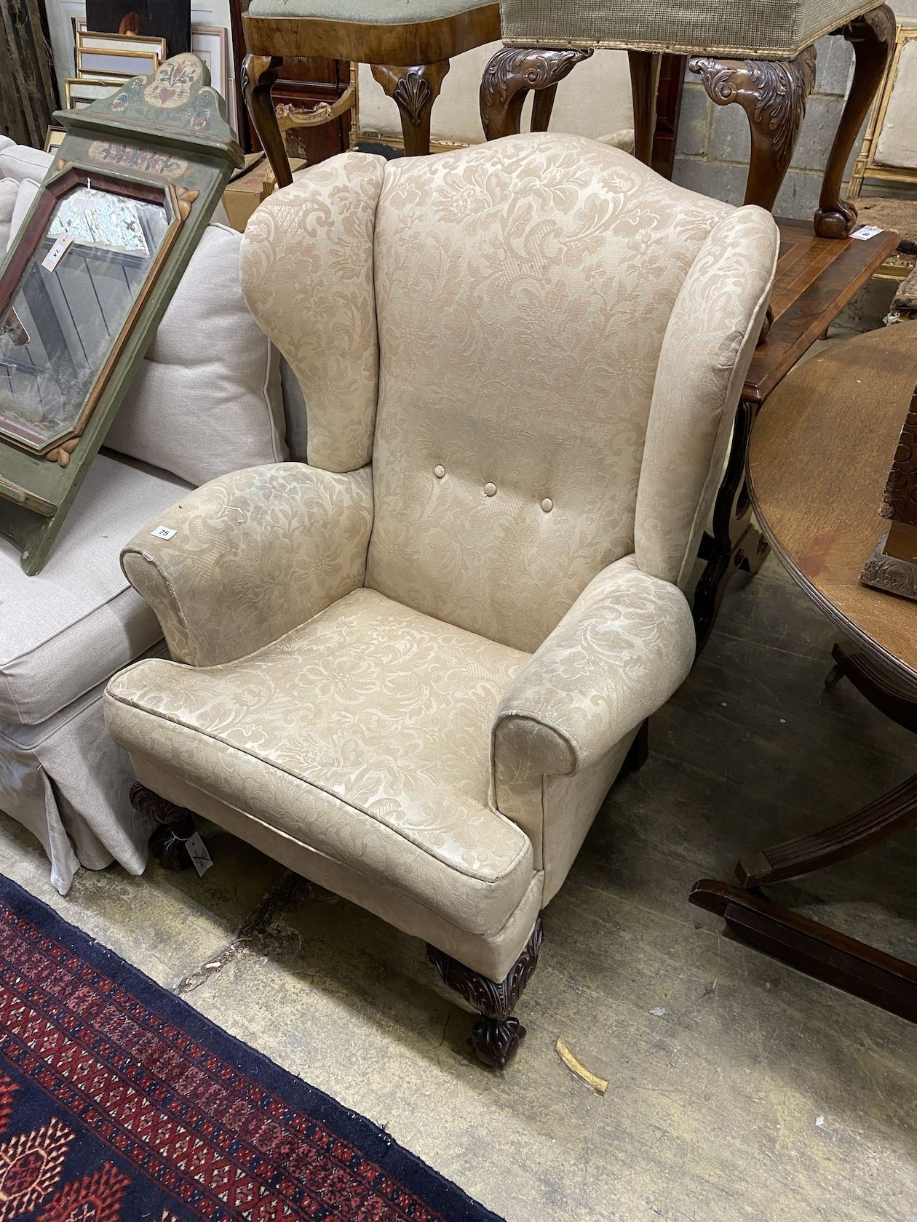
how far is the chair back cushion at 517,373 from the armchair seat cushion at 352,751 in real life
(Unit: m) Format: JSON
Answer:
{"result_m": 0.53}
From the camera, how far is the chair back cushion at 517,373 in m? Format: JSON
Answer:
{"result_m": 1.57}
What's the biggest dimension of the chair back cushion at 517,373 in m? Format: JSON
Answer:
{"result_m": 0.65}
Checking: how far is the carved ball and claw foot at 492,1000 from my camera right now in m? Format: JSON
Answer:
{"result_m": 1.45}
